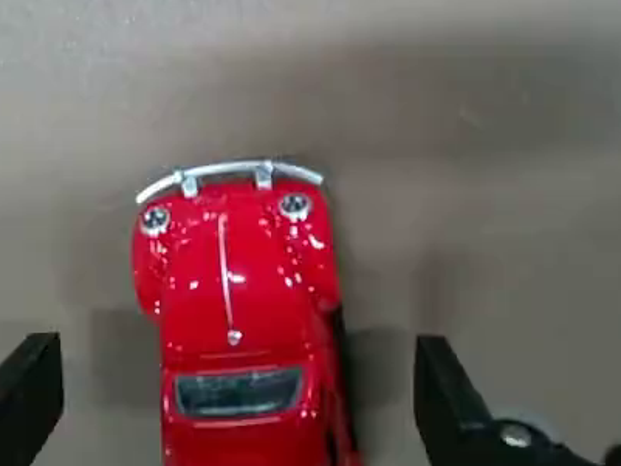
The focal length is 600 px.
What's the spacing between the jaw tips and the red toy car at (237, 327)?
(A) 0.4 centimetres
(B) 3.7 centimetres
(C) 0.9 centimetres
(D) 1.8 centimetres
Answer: B
